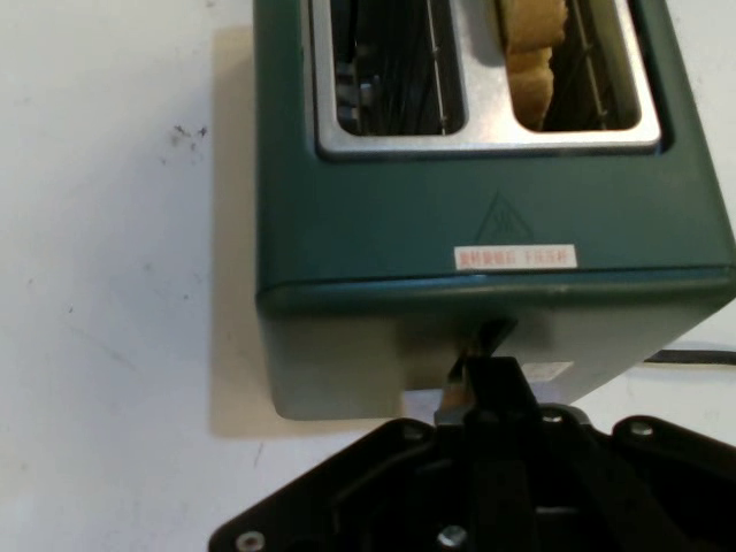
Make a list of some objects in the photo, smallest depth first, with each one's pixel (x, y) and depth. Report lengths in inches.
- green toaster: [406, 209], 7.0 in
- bread slice: [530, 76], 7.8 in

